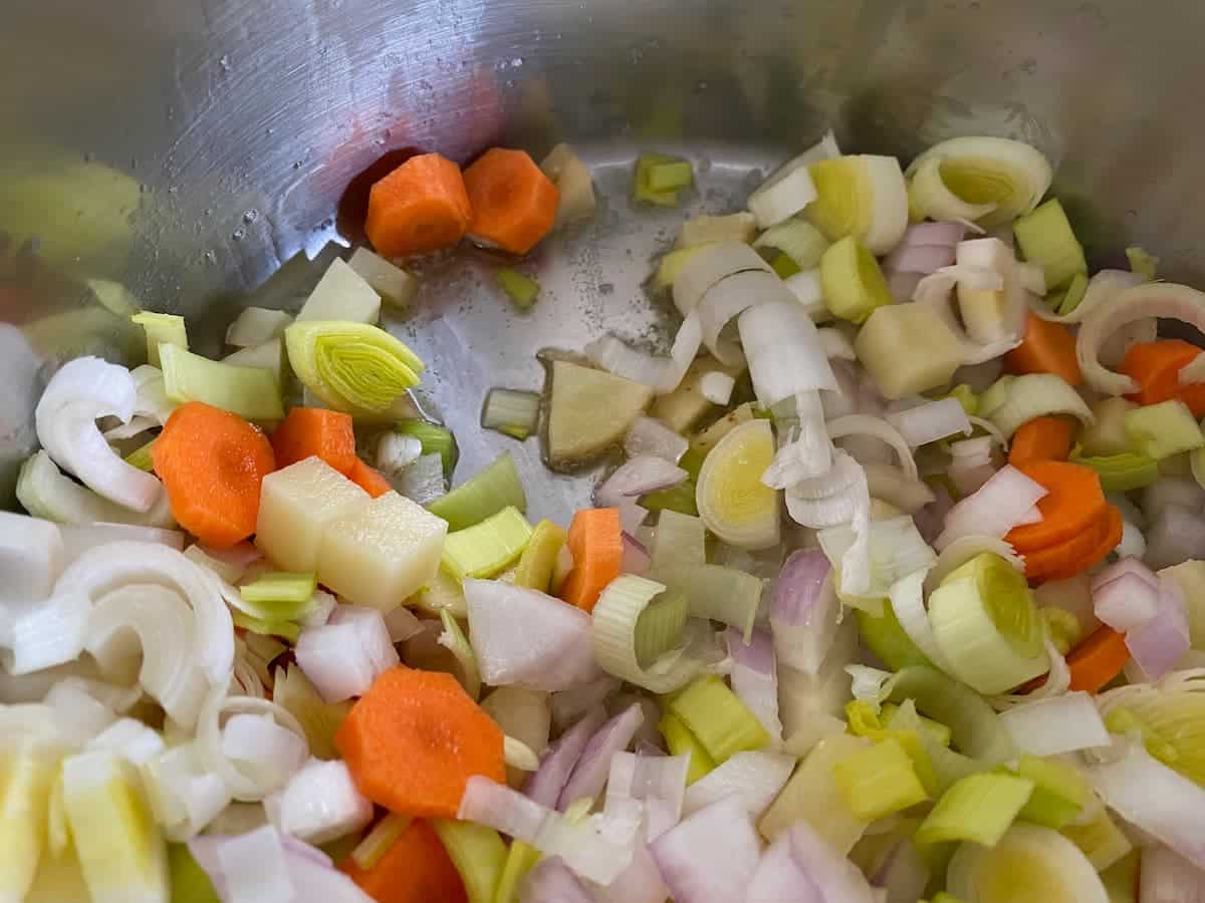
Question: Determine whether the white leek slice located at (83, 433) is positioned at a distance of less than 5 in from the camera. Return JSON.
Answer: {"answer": false}

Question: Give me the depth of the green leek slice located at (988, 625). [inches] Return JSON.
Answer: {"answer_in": 9.9}

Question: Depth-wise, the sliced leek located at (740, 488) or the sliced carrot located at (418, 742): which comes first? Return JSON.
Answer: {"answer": "sliced carrot"}

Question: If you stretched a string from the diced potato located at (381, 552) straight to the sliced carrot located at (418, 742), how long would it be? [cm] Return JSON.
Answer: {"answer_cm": 3.0}

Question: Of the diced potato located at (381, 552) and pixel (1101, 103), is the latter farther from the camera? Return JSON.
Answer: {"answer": true}

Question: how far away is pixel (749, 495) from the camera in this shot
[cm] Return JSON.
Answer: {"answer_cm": 27.9}

